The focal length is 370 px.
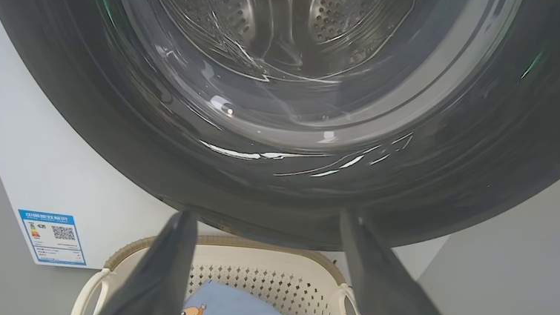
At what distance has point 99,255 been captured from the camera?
0.505m

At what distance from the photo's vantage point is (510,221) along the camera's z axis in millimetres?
851

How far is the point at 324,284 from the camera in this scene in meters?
0.473

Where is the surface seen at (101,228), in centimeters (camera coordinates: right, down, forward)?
(-23.2, 9.3, 47.2)

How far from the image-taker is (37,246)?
0.491 metres

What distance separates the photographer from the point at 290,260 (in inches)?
19.22

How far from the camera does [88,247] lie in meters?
0.494

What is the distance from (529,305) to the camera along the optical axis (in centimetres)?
65.6

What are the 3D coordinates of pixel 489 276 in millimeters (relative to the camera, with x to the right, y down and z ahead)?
(399, 228, 693)

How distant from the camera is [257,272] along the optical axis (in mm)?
499

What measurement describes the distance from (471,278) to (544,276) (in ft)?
0.584

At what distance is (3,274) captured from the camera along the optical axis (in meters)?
0.512

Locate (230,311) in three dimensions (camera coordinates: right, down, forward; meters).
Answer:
(-0.059, 0.184, 0.434)
